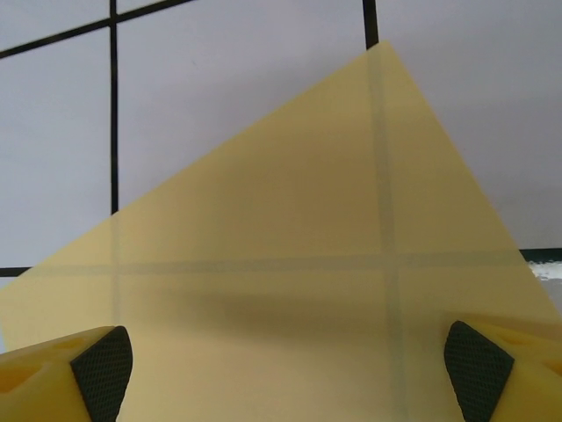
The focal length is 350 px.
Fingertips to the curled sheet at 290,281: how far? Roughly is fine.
Something like 2 centimeters.
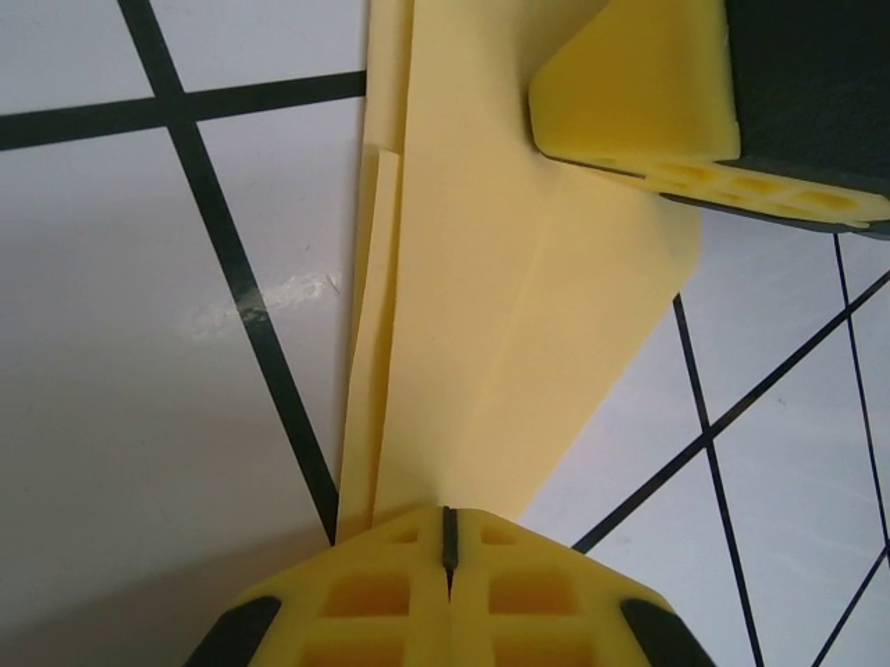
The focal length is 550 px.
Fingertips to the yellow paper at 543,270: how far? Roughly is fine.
Something like 5 centimeters.
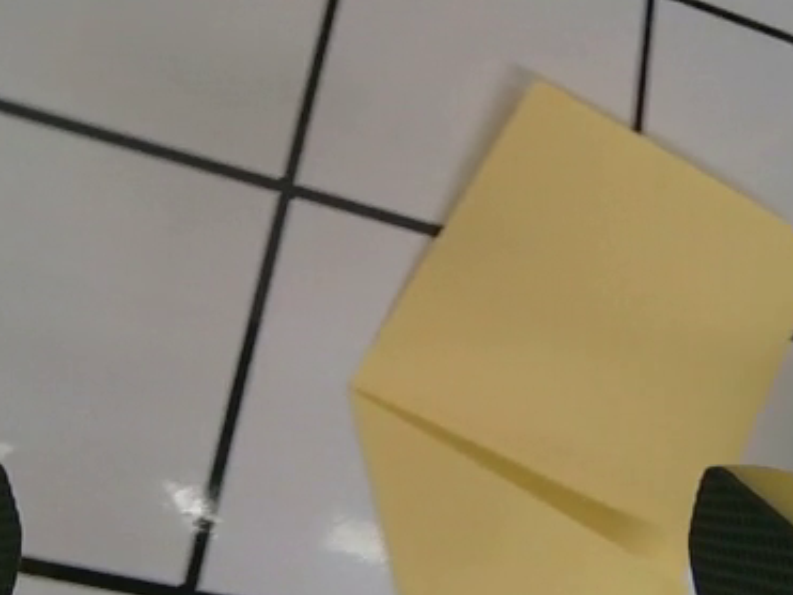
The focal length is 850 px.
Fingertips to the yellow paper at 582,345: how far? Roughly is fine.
Something like 15 centimeters.
